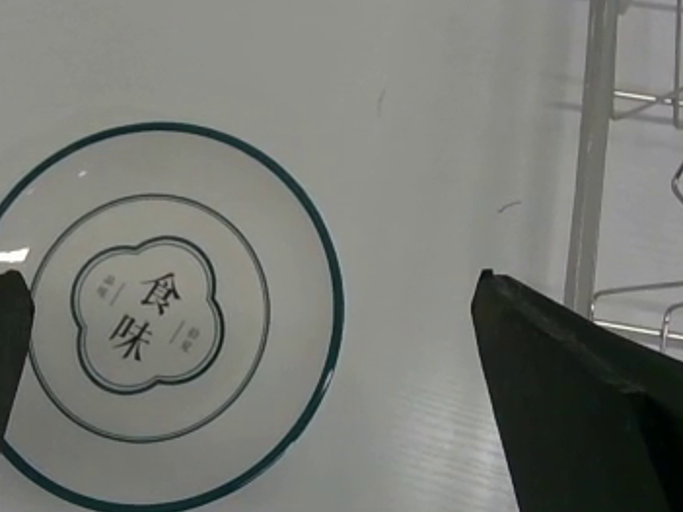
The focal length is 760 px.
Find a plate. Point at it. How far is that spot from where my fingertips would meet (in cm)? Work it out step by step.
Where the fingertips would meet: at (247, 292), depth ≈ 14.9 cm
Plate: at (178, 259), depth ≈ 37.4 cm
Ahead = object depth − fingertip depth = 37.4 − 14.9 = 22.5 cm
Right of the fingertips ≈ -4.4 cm
Down from the fingertips ≈ 1.2 cm
Total distance = √(ahead² + right² + down²) = √(22.5² + (-4.4)² + 1.2²) = 23.0 cm
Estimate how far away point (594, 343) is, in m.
0.103
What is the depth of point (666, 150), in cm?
37.4
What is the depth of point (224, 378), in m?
0.357
